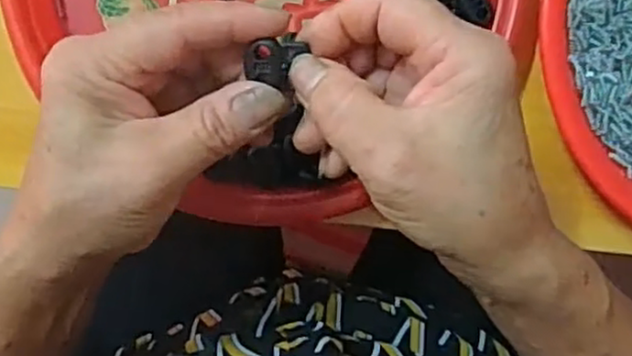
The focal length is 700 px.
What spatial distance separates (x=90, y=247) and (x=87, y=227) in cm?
1.0

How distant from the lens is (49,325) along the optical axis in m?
0.280

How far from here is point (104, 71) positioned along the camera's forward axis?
237 millimetres

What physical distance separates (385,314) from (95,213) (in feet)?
0.657

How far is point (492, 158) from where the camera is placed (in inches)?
8.90

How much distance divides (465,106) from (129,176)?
113mm

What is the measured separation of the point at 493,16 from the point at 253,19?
14.1 cm

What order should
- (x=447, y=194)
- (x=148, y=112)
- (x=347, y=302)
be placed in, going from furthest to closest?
(x=347, y=302) > (x=148, y=112) > (x=447, y=194)

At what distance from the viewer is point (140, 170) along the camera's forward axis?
0.767 feet

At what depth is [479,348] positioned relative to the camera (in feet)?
1.317

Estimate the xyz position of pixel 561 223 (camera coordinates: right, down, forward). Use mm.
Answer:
(131, 23, 371)

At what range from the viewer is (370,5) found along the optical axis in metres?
0.238

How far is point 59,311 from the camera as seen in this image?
0.919 ft

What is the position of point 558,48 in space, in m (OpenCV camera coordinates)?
(0.119, -0.064, 0.337)

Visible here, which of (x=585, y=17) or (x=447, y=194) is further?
(x=585, y=17)

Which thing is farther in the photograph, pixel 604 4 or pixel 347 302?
pixel 347 302

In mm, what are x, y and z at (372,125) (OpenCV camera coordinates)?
(18, -17, 224)

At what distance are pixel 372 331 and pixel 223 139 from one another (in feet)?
0.593

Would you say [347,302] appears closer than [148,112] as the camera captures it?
No

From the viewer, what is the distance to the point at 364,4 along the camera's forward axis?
0.239m

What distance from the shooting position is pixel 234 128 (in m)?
0.250

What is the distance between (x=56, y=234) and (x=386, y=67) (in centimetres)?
13.4

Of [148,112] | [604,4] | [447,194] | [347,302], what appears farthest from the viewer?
[347,302]
